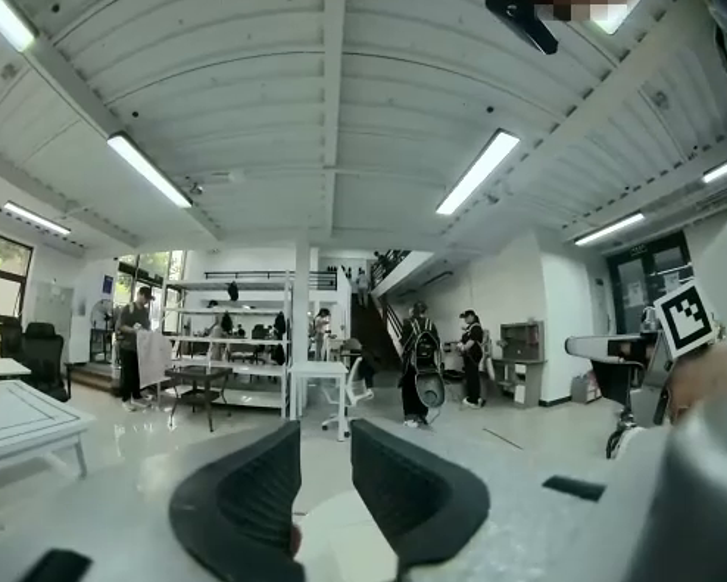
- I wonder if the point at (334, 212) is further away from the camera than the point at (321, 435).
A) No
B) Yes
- B)
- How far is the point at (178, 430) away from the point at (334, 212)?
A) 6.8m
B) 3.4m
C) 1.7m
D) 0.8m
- B)
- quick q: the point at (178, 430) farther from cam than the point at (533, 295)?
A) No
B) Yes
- A)
